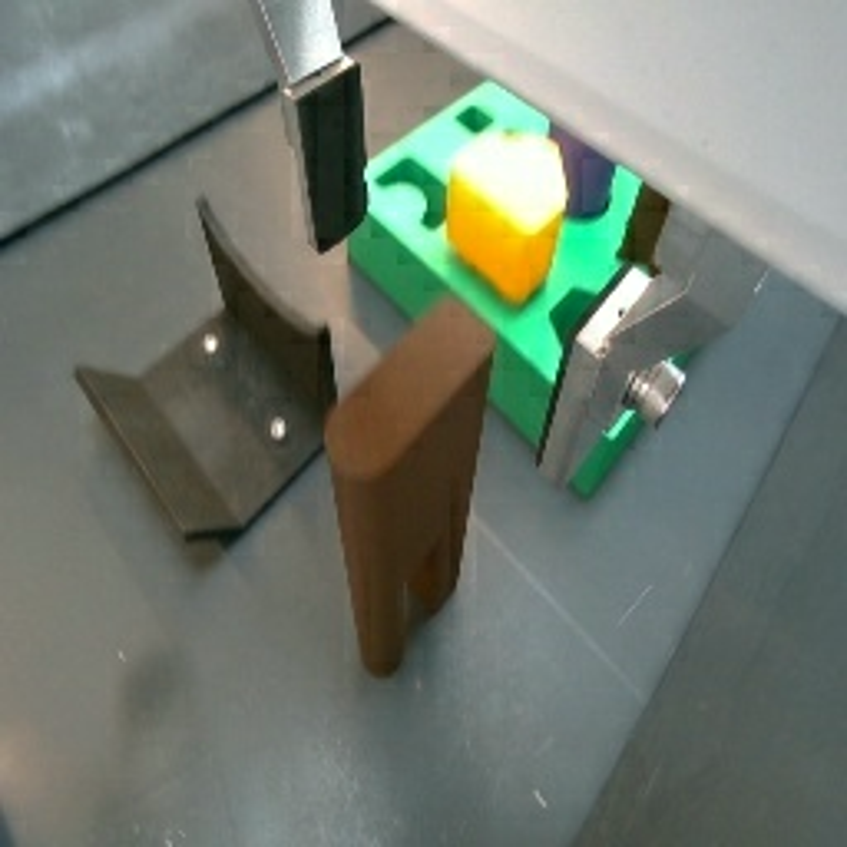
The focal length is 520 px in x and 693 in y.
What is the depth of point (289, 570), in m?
0.29
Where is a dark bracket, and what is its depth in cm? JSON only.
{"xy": [236, 411], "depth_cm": 33.1}
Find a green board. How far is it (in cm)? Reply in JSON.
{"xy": [401, 246], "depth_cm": 34.5}
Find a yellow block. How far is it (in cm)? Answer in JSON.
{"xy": [507, 193], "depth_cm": 28.4}
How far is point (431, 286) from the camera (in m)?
0.34
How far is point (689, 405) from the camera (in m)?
0.35
